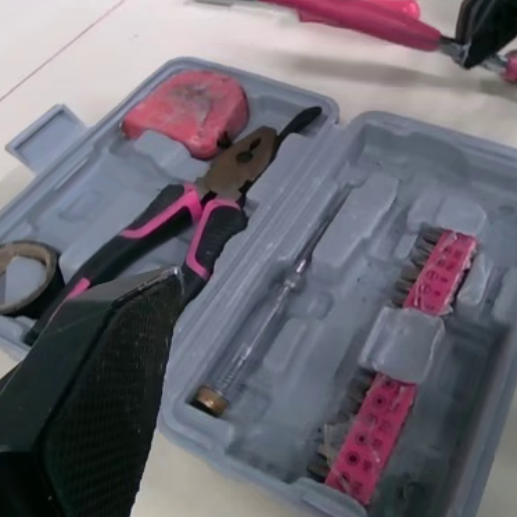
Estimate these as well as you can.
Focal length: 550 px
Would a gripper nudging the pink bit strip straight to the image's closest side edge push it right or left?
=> right
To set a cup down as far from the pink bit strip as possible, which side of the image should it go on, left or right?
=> left
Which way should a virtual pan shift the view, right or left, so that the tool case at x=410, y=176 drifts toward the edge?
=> left
